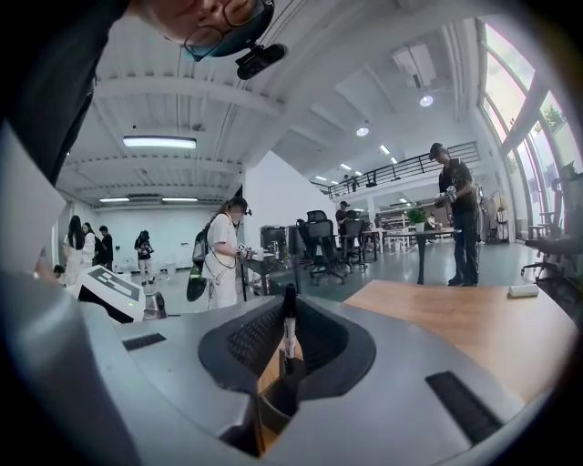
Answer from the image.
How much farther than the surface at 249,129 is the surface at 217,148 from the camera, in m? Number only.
0.34

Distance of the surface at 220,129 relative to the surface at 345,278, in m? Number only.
3.18

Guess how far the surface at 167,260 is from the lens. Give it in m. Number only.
3.97

